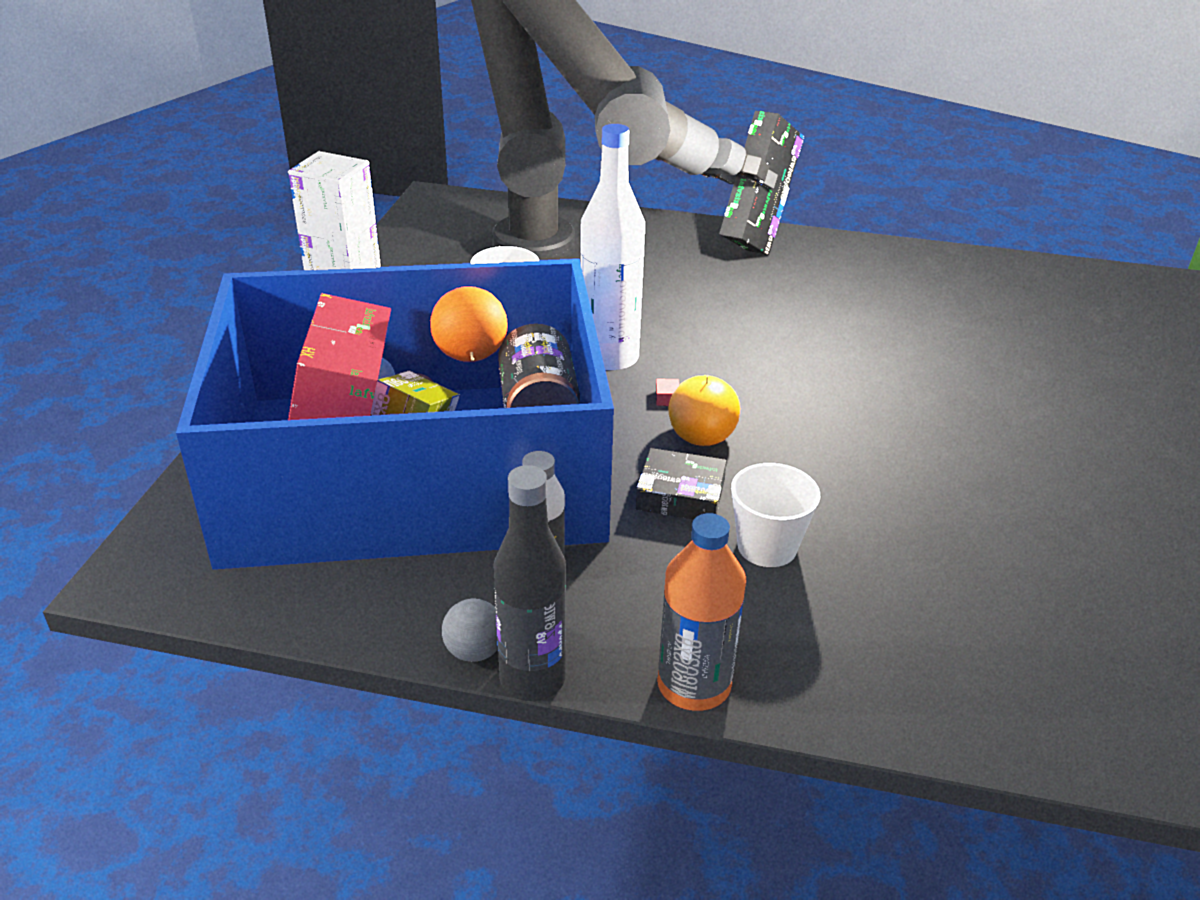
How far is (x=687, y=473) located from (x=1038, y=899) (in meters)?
0.914

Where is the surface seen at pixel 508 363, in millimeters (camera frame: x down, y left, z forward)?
(-91, 96, 1167)

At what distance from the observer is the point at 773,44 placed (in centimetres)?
445.8

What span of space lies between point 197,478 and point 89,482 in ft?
4.703

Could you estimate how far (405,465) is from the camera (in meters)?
1.055

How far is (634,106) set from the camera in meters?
1.359

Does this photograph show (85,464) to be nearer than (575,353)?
No

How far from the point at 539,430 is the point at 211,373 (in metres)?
0.342

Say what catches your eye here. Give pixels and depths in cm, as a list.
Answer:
- bottle [614, 254]: 130.6 cm

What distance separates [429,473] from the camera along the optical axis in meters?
1.065

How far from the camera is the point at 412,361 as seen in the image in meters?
1.325

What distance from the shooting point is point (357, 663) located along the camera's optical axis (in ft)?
3.318

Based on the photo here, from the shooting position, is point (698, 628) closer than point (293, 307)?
Yes

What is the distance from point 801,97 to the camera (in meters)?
4.170

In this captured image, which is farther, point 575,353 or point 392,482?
point 575,353

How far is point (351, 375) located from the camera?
1.065 m

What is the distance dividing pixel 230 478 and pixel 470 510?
22.9 centimetres

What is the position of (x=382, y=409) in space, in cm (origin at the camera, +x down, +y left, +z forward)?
(-4.1, 22.2, 113.0)
